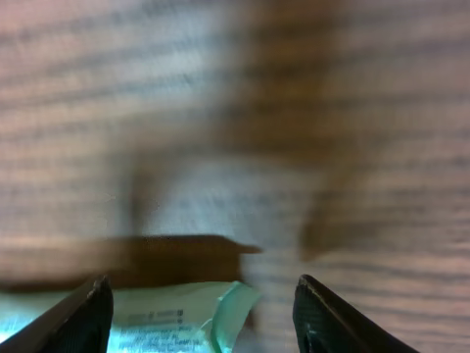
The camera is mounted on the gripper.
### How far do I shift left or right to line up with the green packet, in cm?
0.5 centimeters to the left

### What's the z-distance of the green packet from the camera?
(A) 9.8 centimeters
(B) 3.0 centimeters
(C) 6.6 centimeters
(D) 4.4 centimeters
A

